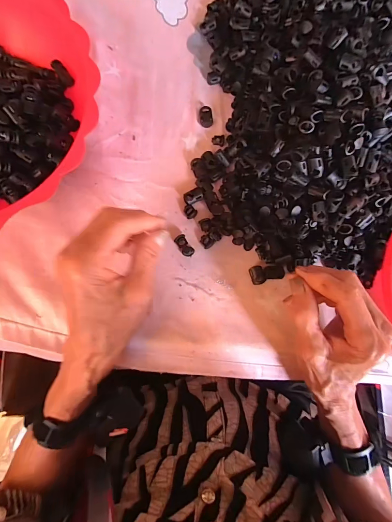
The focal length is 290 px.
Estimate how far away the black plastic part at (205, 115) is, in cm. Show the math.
Edge pixels: (203, 105), (207, 128)
Physical size ~ 2.6 cm
Size in pixels = sqrt((207 - 203)**2 + (128 - 105)**2) = 23 px
Distance = focal length * physical size / size in pixels = 290 * 2.6 / 23 = 32.8 cm
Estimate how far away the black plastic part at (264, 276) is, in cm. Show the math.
Edge pixels: (250, 277), (284, 268)
Physical size ~ 3.7 cm
Size in pixels = sqrt((284 - 250)**2 + (277 - 268)**2) = 35 px
Distance = focal length * physical size / size in pixels = 290 * 3.7 / 35 = 30.7 cm
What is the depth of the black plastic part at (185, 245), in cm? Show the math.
Edge pixels: (177, 235), (191, 256)
Physical size ~ 2.6 cm
Size in pixels = sqrt((191 - 177)**2 + (256 - 235)**2) = 25 px
Distance = focal length * physical size / size in pixels = 290 * 2.6 / 25 = 30.2 cm
